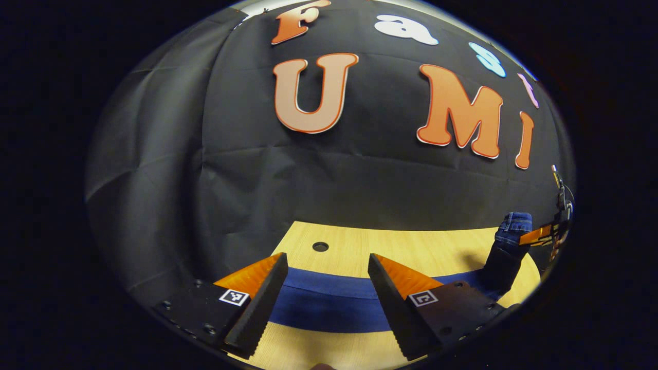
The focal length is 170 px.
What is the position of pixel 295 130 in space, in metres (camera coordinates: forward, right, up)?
(0.517, -0.115, 0.218)

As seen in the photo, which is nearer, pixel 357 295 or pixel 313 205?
pixel 357 295

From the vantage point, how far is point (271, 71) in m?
0.423

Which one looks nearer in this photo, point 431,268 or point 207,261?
point 431,268

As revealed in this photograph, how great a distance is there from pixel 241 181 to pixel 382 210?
0.562 meters

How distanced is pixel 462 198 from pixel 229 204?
0.940 metres

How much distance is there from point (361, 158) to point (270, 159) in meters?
0.330

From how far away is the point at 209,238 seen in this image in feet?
1.739

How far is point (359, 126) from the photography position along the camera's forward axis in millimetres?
469

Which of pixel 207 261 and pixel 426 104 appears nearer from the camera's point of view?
pixel 426 104

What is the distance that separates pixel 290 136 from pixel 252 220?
0.422m

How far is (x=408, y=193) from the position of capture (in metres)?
0.539

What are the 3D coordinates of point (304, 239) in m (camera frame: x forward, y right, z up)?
(0.570, -0.092, -0.218)

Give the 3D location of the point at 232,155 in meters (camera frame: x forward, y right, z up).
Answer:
(0.523, -0.363, 0.135)

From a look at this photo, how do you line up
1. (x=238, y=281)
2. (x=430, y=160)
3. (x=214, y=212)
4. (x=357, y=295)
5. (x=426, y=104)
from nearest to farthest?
(x=238, y=281)
(x=357, y=295)
(x=426, y=104)
(x=430, y=160)
(x=214, y=212)

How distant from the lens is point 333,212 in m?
0.638

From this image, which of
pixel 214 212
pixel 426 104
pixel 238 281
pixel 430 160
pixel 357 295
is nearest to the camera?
pixel 238 281

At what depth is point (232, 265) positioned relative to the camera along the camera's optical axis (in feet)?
1.955

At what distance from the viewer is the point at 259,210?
0.634 m

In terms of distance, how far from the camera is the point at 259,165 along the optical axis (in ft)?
1.879

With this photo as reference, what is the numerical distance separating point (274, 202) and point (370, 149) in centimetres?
43.8

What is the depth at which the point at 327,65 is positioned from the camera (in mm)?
378

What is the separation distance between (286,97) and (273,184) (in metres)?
0.373
